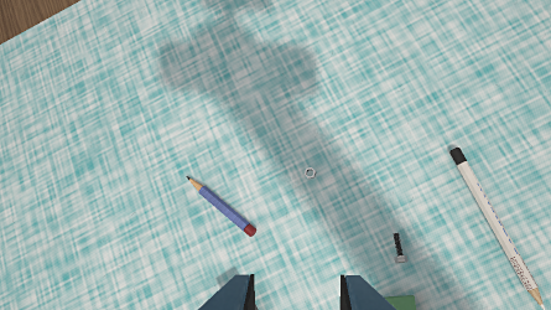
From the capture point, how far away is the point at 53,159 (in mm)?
478

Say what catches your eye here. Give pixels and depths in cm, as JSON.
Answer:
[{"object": "pencil", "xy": [497, 225], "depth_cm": 34.3}, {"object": "bolt", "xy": [399, 249], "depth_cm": 36.0}]

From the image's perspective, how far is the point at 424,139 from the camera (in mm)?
384

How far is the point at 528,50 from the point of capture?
0.38 m

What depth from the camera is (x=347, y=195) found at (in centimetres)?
38.9

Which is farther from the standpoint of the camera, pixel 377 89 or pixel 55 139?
pixel 55 139

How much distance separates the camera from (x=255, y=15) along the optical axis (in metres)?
0.46

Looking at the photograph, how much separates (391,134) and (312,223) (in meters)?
0.11

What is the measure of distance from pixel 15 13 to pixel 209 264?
4.994ft

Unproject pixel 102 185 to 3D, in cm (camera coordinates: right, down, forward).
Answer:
(-17.9, 3.1, 45.5)

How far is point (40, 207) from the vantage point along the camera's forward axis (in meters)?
0.47

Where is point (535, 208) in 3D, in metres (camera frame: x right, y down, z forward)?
(0.217, 0.045, 0.347)

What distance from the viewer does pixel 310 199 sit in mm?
397

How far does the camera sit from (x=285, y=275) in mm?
385

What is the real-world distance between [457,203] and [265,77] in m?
0.22

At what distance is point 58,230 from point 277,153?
241 millimetres

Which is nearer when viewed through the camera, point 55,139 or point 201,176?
point 201,176
